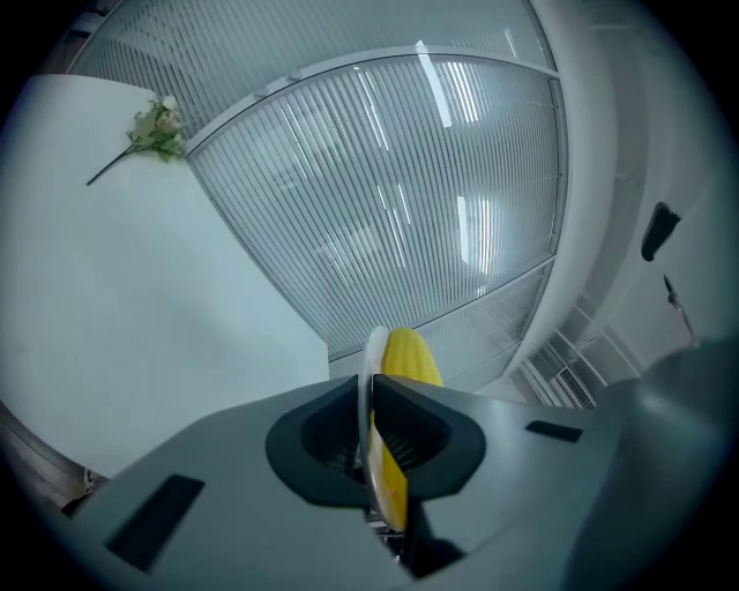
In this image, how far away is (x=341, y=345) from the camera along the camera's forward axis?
0.88 meters

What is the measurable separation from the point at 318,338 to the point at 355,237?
1.574 ft

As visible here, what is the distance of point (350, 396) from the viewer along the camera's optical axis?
8.9cm

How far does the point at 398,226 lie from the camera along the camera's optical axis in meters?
0.57

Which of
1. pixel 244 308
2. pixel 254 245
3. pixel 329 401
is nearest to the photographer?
pixel 329 401

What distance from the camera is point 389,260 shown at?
0.65m

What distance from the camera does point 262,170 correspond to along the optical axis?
384 millimetres

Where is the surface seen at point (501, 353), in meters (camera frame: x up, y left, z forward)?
(-0.659, -1.425, 1.579)

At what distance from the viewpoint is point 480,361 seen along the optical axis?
4.967 feet

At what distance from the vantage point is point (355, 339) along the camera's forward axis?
34.48 inches

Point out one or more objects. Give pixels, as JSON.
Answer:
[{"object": "corn", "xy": [408, 356]}, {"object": "plate", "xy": [373, 352]}]

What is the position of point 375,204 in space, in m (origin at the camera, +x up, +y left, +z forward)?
(0.281, -0.017, 0.518)

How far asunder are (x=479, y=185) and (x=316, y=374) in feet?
3.13

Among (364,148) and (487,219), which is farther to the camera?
(487,219)

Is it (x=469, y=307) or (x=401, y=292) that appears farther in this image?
(x=469, y=307)

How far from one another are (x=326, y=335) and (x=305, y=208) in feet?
1.86

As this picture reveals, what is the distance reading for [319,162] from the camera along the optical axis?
411mm

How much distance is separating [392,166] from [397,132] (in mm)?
106
